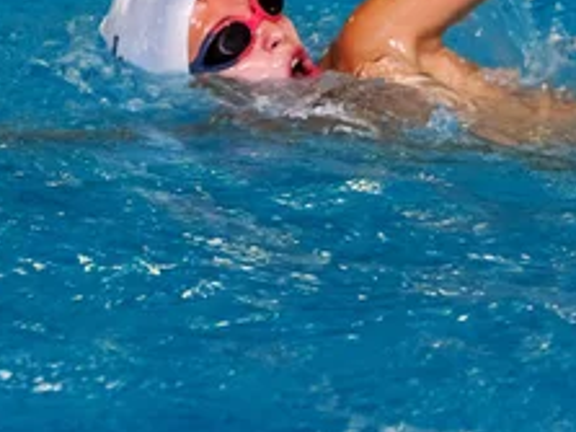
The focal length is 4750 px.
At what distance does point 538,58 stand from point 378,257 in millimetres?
1980

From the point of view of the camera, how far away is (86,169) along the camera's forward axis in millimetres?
8904

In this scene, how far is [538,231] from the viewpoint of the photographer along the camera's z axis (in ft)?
27.4

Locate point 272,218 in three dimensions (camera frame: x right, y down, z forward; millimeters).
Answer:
(-28, 5, 8495)

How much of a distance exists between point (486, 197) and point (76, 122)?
3.87ft

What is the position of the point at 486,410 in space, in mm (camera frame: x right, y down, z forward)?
(298, 290, 7130)

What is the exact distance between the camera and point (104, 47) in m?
9.94

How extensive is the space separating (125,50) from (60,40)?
1111 millimetres

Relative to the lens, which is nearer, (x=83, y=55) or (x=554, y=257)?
(x=554, y=257)

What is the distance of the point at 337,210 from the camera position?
336 inches

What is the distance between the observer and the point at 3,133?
362 inches

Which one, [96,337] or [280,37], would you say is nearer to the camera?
[96,337]

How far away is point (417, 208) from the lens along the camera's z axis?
8539mm

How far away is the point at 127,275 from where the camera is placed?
8024mm

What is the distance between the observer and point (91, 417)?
7.15m

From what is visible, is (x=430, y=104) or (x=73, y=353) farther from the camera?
(x=430, y=104)

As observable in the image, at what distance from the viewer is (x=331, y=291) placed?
788 cm

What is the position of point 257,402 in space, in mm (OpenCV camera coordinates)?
(-47, 281, 7201)

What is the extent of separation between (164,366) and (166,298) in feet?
1.51

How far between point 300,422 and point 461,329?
1.80ft

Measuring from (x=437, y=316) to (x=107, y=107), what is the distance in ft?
6.82
